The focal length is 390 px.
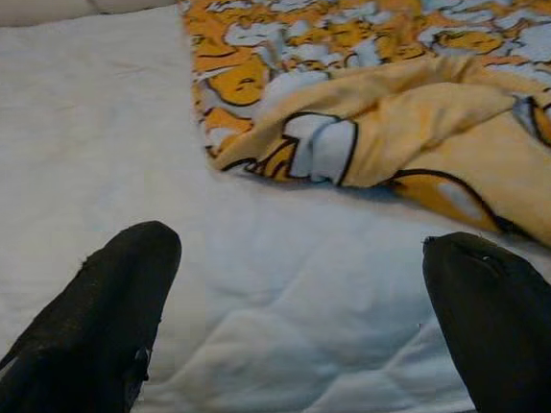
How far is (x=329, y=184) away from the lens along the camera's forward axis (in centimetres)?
42.2

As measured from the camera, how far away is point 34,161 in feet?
1.684

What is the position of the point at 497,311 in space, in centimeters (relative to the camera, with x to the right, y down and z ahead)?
(4.0, 1.9, 7.1)

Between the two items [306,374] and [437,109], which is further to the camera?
[437,109]

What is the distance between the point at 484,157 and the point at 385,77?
14.6 centimetres

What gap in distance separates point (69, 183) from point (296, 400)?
1.160ft

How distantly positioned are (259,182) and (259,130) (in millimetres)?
60

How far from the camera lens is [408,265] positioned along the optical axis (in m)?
0.361

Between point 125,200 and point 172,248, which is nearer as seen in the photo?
point 172,248

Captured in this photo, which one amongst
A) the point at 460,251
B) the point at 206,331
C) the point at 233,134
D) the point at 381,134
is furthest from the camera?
the point at 233,134

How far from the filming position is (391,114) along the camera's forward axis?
0.408 m

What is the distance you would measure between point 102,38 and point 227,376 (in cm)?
86.7

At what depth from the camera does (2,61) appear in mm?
842

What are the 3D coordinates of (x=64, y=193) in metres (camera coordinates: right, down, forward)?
(-0.245, -0.015, 0.454)

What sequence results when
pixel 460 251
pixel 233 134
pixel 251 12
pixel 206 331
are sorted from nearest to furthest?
pixel 460 251 → pixel 206 331 → pixel 233 134 → pixel 251 12

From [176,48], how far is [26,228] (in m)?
0.546

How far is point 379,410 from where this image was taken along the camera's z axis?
370mm

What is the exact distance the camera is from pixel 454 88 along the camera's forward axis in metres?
0.443

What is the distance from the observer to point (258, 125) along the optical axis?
0.409 metres

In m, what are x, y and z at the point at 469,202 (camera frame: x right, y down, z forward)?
(0.178, -0.004, 0.363)

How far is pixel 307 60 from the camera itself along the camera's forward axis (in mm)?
684

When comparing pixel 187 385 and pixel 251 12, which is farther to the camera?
pixel 251 12

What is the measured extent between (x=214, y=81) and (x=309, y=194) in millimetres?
304
